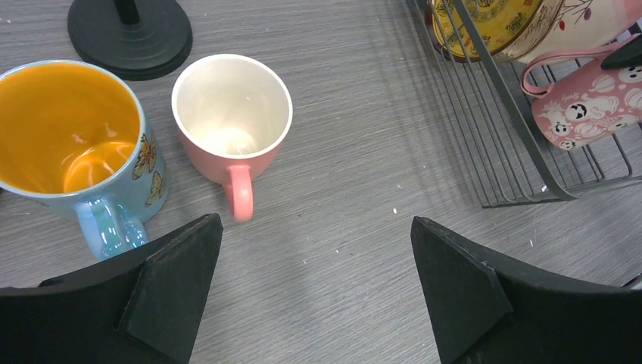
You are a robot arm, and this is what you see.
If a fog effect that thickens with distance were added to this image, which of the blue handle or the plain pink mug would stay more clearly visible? the blue handle
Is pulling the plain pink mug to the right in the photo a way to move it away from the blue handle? yes
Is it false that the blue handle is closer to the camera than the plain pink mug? no
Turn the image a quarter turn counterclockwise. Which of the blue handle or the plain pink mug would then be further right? the blue handle
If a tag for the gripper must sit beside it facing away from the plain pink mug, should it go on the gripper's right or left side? right
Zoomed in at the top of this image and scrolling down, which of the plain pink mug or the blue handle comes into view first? the plain pink mug
